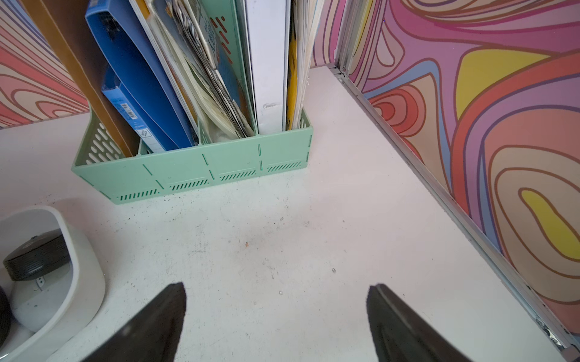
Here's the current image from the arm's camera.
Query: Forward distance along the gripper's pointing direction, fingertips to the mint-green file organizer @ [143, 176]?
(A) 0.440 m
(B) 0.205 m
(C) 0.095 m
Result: (B) 0.205 m
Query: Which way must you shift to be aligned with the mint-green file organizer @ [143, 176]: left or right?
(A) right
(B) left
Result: (B) left
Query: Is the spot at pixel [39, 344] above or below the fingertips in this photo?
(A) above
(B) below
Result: (B) below
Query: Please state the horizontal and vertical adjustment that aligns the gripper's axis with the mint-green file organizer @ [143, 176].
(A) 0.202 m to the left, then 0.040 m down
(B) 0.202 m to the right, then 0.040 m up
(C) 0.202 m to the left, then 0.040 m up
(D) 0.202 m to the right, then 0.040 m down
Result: (A) 0.202 m to the left, then 0.040 m down
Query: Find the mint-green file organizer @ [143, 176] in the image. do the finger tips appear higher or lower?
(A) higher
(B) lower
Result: (B) lower
